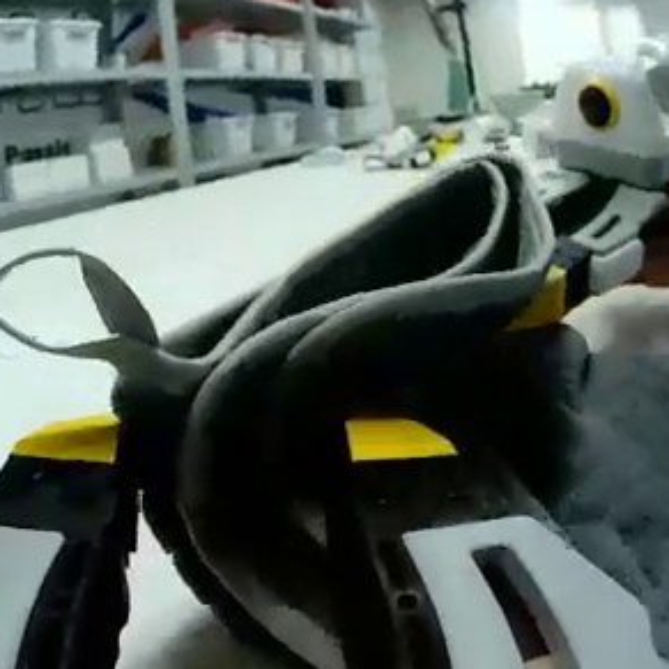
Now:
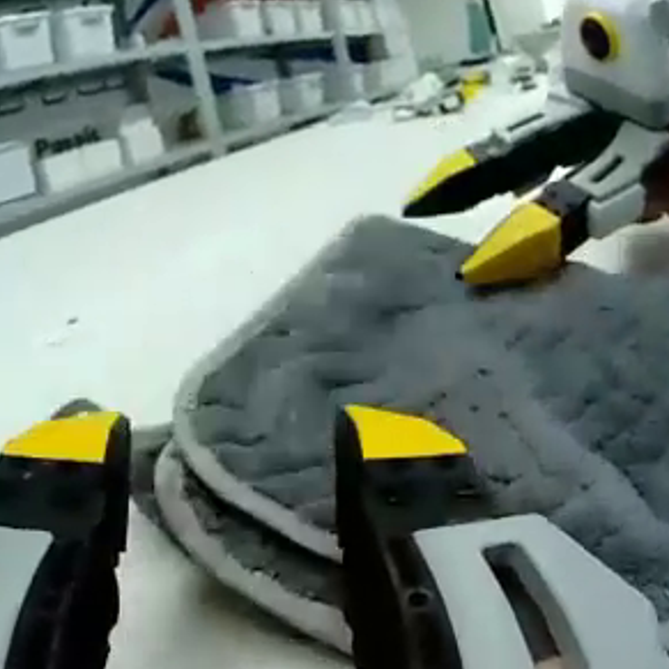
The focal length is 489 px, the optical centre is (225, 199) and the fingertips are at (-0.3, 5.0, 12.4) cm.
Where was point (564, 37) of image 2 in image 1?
[559, 102]
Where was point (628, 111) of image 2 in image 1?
[622, 174]
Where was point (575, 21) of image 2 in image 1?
[575, 86]
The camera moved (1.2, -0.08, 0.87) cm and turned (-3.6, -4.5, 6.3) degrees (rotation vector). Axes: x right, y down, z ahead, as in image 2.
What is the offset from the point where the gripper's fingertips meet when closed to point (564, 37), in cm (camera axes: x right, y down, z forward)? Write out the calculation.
Same point in image 1: (559, 102)
Lens distortion: too large to triangulate
Depth ≈ 20.9 cm
Right of the camera ≈ 18.5 cm
Down from the camera ≈ -8.8 cm
From the fingertips = (right, down, depth) - fingertips = (18.5, -8.8, 20.9) - (-0.3, 5.0, 12.4) = (18.8, -13.8, 8.5) cm
Is that point where the fingertips would close? no
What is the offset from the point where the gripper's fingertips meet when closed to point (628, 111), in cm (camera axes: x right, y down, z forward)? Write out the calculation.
Same point in image 1: (622, 174)
Lens distortion: too large to triangulate
Depth ≈ 17.9 cm
Right of the camera ≈ 20.2 cm
Down from the camera ≈ -4.4 cm
From the fingertips = (right, down, depth) - fingertips = (20.2, -4.4, 17.9) - (-0.3, 5.0, 12.4) = (20.5, -9.4, 5.5) cm
Is that point where the fingertips would close? no
